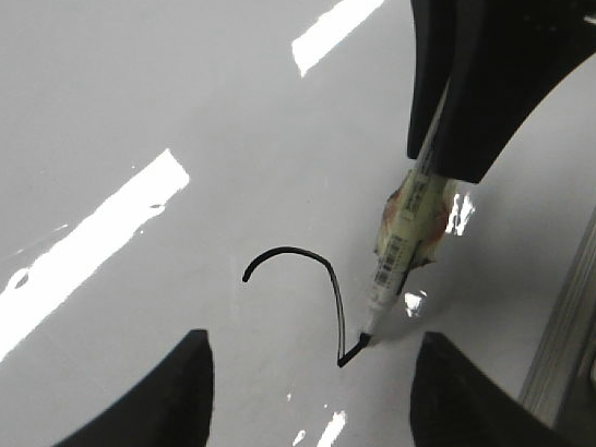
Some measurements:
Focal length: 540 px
[request] Depth reading at the surface at [270, 157]?
(A) 3cm (B) 29cm (C) 6cm (D) 14cm
[reply] B
[request] Is the camera more than 60cm away from the surface at [56, 49]?
(A) Yes (B) No
[reply] B
[request] How far does the surface at [345, 376] lie from the point of view of this shot?
(A) 24cm (B) 13cm
[reply] A
[request] Depth of the surface at [481, 244] from the viewer?
(A) 52cm (B) 29cm (C) 17cm (D) 9cm
[reply] B
[request] I'm trying to figure out if the surface at [90, 296] or the surface at [143, 148] is closer to the camera. Which?
(A) the surface at [143, 148] (B) the surface at [90, 296]
[reply] B
